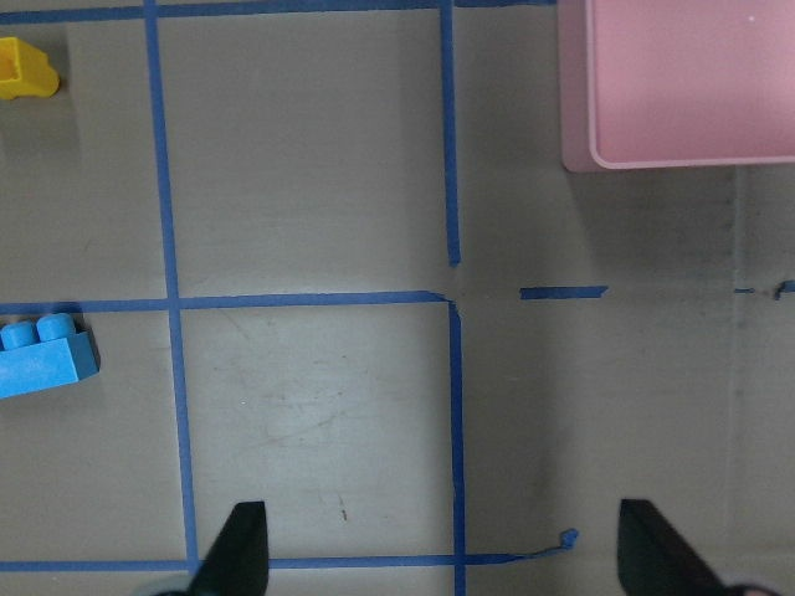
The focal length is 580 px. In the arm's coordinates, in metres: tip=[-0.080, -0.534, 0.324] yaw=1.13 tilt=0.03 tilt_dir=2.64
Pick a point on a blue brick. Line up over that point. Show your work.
Blue brick: pixel (45, 356)
Going straight down, the gripper lands at: (417, 333)
Error right in the picture ≈ -0.301 m
Error up in the picture ≈ -0.006 m
Picture right, in the arm's axes = (cos(yaw), sin(yaw)) = (cos(1.13), sin(1.13)) = (0.427, 0.904)
Picture up, in the arm's axes = (-sin(yaw), cos(yaw)) = (-0.904, 0.427)
Move = error right * picture right + error up * picture up = -0.301 * (0.427, 0.904) + (-0.006) * (-0.904, 0.427) = (-0.123, -0.275) m
New position = tip + move = (-0.080, -0.534) + (-0.123, -0.275) = (-0.203, -0.809) m
Distance to move = sqrt((-0.123)^2 + (-0.275)^2) = 0.301 m
Lined up already (within 0.02 m)? 0.301 >= 0.02, so no
